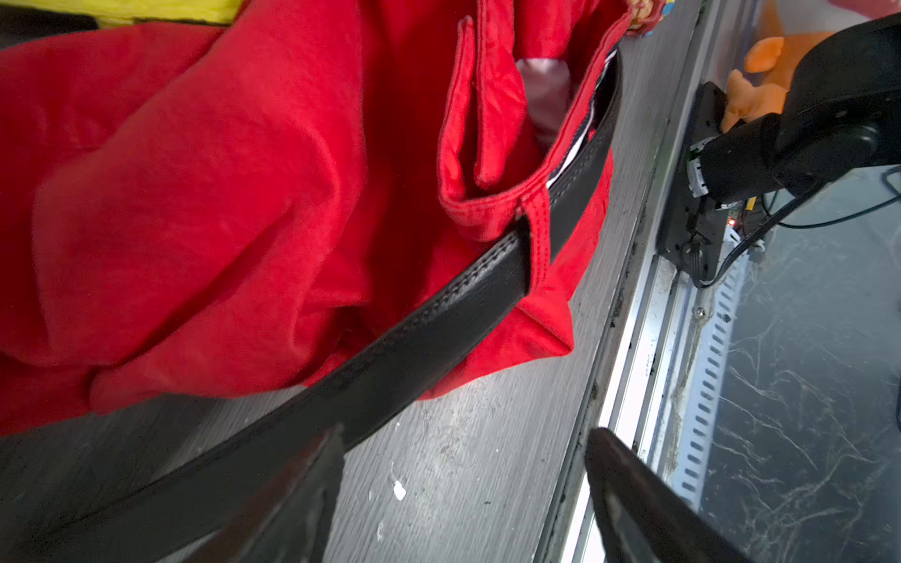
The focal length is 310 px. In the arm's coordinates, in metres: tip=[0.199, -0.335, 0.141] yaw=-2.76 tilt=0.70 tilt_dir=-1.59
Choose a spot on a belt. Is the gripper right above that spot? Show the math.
Belt: pixel (390, 351)
Spot straight below the gripper: (401, 380)
Offset right in the picture ≈ -0.020 m
Offset up in the picture ≈ 0.028 m
Picture right, in the arm's axes = (cos(yaw), sin(yaw)) = (cos(-2.76), sin(-2.76)) = (-0.928, -0.372)
Picture up, in the arm's axes = (-sin(yaw), cos(yaw)) = (0.372, -0.928)
Move = offset right × picture right + offset up × picture up = -0.020 × (-0.928, -0.372) + 0.028 × (0.372, -0.928) = (0.029, -0.019) m
New position = tip + move = (0.199, -0.335) + (0.029, -0.019) = (0.228, -0.354) m
Distance to move = √(0.029² + (-0.019)²) = 0.035 m
Lined up (within 0.02 m)? 0.035 ≥ 0.02, so no
